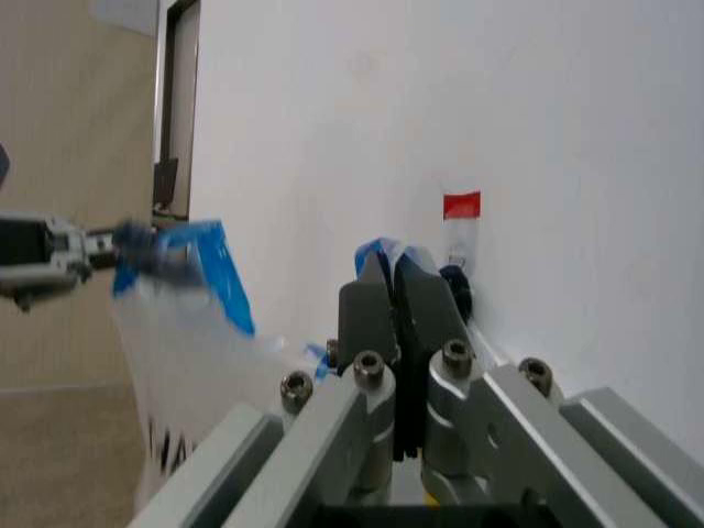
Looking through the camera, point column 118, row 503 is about 1.084 meters away.
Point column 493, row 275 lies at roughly 0.438 meters from the camera.
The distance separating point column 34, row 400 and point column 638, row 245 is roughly 2.167 meters.
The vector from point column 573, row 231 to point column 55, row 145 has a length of 2.151 meters.
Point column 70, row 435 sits 1.386 meters from the camera.
